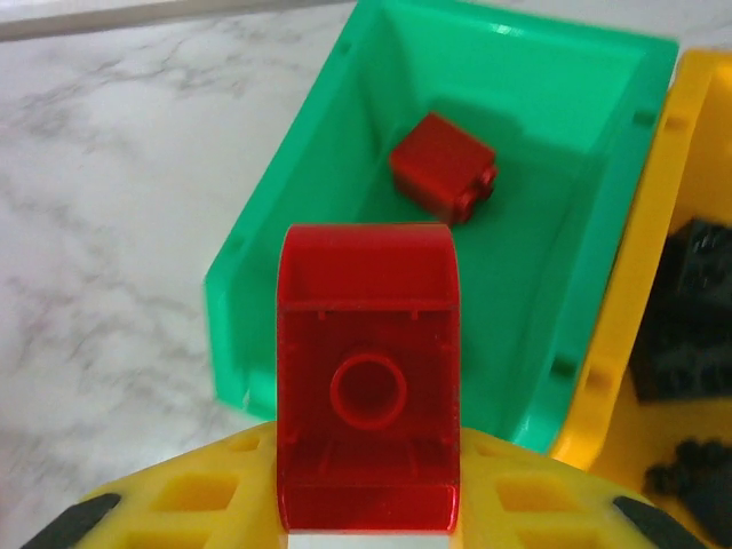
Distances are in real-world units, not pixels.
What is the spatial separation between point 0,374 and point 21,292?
0.152 ft

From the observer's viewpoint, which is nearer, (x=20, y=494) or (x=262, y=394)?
(x=262, y=394)

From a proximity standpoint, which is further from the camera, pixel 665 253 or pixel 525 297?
pixel 525 297

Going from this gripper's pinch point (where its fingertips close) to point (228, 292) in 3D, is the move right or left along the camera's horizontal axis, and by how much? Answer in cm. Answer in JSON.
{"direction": "left", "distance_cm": 4.7}

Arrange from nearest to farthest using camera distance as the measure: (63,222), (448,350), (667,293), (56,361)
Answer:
(448,350) → (667,293) → (56,361) → (63,222)

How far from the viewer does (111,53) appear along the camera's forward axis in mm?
305

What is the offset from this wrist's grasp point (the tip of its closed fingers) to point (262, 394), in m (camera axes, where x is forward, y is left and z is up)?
(0.080, 0.040, -0.008)

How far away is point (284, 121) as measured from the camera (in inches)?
10.45

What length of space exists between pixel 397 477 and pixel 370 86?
6.51 inches

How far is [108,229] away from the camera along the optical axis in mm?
260

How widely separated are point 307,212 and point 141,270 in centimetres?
12.3

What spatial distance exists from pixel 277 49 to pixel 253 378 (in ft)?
0.705

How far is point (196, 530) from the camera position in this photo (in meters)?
0.056

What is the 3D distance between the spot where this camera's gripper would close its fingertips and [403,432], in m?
0.019

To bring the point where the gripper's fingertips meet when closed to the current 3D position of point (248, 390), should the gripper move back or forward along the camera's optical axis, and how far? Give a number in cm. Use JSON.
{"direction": "forward", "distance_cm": 8.2}

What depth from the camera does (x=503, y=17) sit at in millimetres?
169

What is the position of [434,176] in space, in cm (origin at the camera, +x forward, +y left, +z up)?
(20.2, -3.1, 4.6)

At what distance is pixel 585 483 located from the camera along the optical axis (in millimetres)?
68

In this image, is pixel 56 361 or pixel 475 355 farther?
pixel 56 361

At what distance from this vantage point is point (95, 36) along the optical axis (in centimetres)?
31.3

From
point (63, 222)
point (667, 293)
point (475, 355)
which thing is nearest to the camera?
point (667, 293)

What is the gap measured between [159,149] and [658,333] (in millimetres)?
279

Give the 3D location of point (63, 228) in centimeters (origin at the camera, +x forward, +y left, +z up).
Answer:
(26.5, 18.0, 3.0)

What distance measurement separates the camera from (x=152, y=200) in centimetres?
26.2

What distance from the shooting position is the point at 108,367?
0.233 meters

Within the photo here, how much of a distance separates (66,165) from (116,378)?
0.144 m

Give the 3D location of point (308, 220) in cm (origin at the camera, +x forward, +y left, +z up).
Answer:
(18.5, 2.4, 2.4)
